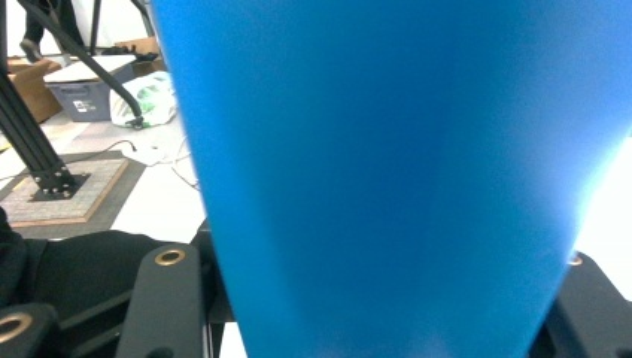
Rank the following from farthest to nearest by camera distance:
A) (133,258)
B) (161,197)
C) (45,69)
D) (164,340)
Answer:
(45,69)
(161,197)
(133,258)
(164,340)

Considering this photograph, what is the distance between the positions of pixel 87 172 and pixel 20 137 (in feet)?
1.226

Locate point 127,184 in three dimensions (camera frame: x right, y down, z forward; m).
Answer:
(-0.976, 0.030, 1.674)

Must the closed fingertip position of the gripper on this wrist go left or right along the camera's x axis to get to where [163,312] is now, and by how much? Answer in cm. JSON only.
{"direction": "left", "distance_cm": 3.8}

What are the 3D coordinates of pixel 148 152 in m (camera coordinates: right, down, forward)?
(-0.974, -0.149, 1.882)

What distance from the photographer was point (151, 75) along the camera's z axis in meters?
2.480

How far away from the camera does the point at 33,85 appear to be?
2.171 m

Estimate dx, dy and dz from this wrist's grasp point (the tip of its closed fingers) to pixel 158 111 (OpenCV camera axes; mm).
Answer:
(-1137, -491, 2211)

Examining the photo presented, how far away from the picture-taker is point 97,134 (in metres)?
2.136

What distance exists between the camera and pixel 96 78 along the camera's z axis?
2.157 m

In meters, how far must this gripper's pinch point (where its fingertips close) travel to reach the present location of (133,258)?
0.388

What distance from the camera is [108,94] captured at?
2.187 m

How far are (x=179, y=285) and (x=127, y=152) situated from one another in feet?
7.021

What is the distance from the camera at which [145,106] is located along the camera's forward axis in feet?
7.521

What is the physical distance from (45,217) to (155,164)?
1.774ft

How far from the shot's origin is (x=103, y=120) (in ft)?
7.528

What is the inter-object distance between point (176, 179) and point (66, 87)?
1.251 metres

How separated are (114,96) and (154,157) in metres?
0.725

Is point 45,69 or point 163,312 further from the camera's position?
point 45,69

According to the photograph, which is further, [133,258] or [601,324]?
[133,258]

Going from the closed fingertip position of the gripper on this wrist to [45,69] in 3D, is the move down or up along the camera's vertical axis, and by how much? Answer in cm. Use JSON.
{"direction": "up", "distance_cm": 78.1}

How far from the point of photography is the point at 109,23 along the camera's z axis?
2.830 metres

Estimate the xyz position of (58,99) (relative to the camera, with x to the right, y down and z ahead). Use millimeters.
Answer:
(-1762, -544, 2207)

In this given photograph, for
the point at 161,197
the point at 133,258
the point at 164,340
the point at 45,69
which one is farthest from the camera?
the point at 45,69

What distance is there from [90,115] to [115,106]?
0.240m

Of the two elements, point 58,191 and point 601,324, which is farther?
point 58,191

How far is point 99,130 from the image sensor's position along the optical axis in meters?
2.193
